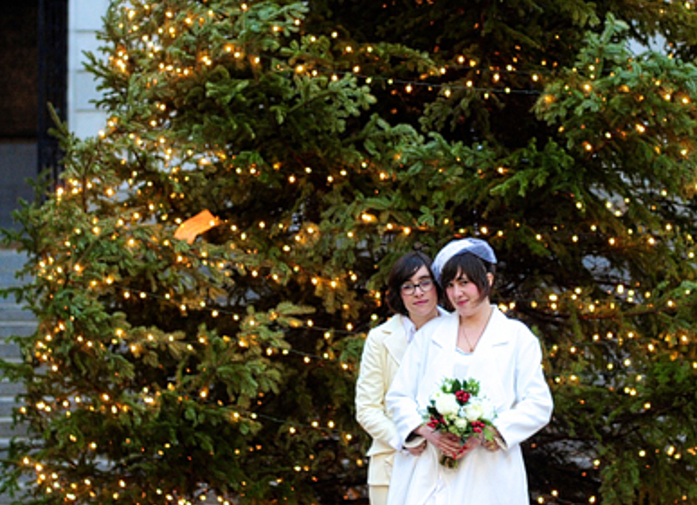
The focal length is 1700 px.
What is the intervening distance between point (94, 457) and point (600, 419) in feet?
8.41

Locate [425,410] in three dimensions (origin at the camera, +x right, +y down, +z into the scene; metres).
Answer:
(0.29, 0.58, 6.26)

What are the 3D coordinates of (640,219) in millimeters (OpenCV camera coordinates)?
(1472, -167, 8532)

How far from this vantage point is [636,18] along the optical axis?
912 centimetres

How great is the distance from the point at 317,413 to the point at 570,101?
2103 mm

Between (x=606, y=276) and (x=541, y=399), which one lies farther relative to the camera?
(x=606, y=276)

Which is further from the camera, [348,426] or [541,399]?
[348,426]

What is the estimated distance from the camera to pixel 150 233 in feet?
26.9

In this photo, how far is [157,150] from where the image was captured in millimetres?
8684

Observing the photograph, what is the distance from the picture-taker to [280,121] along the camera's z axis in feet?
27.1

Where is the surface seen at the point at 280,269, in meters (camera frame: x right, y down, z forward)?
(-0.34, 0.08, 8.47)

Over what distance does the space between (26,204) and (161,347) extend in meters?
1.21

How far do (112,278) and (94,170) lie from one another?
3.07 feet

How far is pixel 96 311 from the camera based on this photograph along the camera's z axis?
796 cm

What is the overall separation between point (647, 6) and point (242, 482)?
3.29m

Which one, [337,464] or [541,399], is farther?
[337,464]

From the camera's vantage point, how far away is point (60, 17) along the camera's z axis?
23428 mm

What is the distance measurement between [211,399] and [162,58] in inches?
67.9

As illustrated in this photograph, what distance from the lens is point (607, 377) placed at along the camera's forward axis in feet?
28.6

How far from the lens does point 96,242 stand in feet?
26.6

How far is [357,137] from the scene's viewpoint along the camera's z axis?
8649 millimetres
